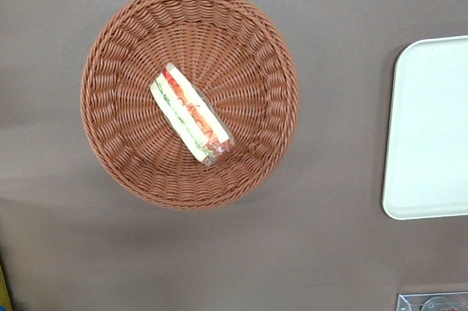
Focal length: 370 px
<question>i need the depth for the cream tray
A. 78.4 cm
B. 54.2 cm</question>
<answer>B</answer>
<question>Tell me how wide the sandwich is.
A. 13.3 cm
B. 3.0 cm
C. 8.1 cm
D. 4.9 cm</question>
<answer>D</answer>
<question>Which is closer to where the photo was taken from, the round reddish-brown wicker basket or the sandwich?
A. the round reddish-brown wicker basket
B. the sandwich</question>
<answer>B</answer>
